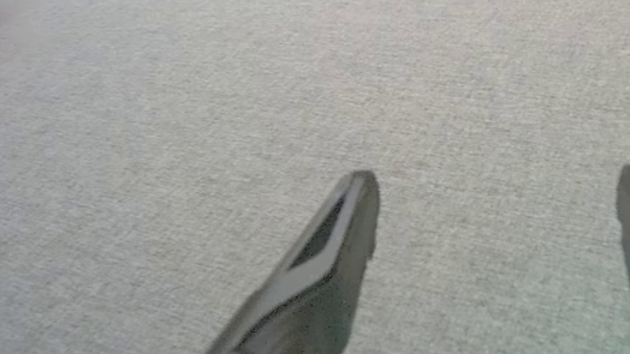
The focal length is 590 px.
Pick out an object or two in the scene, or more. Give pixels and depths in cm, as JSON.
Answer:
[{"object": "grey cushion", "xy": [559, 69], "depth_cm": 20.4}]

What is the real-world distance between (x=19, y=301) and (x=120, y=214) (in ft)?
0.118

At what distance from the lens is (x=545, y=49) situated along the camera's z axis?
0.218 metres

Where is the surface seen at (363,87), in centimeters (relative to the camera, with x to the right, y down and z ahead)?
(1.8, -3.5, 23.2)

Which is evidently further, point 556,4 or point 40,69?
point 40,69

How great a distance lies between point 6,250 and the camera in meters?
0.224

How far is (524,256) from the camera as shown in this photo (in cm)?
14.8

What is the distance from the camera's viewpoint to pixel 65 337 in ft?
0.607

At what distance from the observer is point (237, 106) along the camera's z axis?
0.813ft

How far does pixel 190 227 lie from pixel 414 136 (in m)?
0.074

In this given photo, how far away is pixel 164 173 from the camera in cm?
22.7

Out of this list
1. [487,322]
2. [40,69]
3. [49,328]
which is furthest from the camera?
[40,69]

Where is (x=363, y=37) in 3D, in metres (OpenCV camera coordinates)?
(0.021, -0.062, 0.265)

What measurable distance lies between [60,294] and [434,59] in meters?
0.146

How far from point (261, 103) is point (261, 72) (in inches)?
1.07

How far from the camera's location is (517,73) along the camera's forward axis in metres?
0.209

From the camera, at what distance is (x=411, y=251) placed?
16.2 cm

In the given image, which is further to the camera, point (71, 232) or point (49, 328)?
point (71, 232)
